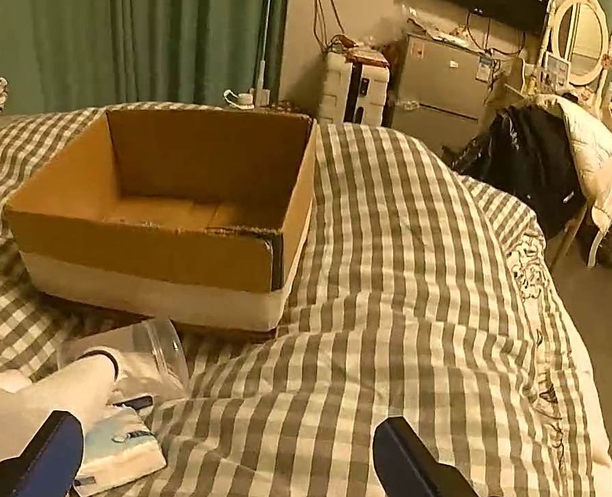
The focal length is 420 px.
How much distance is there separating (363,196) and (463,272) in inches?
5.05

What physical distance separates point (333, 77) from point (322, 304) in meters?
1.531

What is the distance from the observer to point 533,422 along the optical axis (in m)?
0.225

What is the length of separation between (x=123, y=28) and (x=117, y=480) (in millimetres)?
2317

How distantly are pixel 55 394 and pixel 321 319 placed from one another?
0.199 meters

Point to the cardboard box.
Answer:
(175,226)

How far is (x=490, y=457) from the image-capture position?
192 millimetres

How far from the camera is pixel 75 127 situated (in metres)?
0.471

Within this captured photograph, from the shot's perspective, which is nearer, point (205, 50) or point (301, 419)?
point (301, 419)

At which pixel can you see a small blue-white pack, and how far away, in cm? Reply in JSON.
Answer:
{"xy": [119, 449], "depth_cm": 19.0}

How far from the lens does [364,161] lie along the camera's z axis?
1.441ft

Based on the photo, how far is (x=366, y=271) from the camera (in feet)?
1.161

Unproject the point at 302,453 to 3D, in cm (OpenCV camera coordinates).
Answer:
(0.1, 10.1, 19.4)

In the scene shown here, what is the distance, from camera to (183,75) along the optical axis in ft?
6.932

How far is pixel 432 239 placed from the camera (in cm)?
37.2

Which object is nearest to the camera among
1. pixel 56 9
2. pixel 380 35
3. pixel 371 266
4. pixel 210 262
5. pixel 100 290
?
pixel 210 262

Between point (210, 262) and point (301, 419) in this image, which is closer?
point (301, 419)

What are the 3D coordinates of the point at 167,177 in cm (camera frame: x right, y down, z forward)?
(-14.7, -8.0, 43.9)

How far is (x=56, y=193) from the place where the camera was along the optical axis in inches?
12.90
